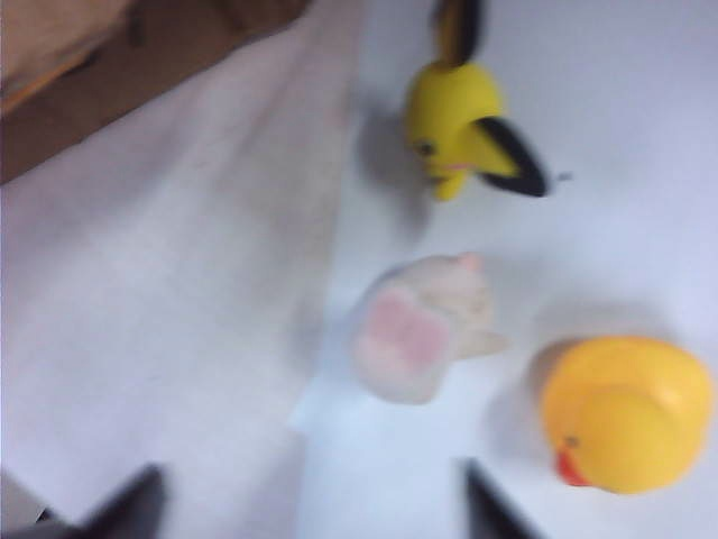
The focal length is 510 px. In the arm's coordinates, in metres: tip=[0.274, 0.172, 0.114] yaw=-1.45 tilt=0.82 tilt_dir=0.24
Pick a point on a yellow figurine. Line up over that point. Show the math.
Yellow figurine: pixel (457, 129)
Spot straight below the gripper: (371, 439)
Error right in the picture ~ 0.029 m
Error up in the picture ~ 0.087 m
Picture right, in the arm's axes = (cos(yaw), sin(yaw)) = (cos(-1.45), sin(-1.45)) = (0.121, -0.993)
Picture up, in the arm's axes = (-sin(yaw), cos(yaw)) = (0.993, 0.121)
Move = error right * picture right + error up * picture up = 0.029 * (0.121, -0.993) + 0.087 * (0.993, 0.121) = (0.090, -0.018) m
New position = tip + move = (0.274, 0.172) + (0.090, -0.018) = (0.364, 0.154) m
Distance to move = sqrt(0.090**2 + (-0.018)**2) = 0.092 m
Lined up already (within 0.02 m)? 0.092 >= 0.02, so no
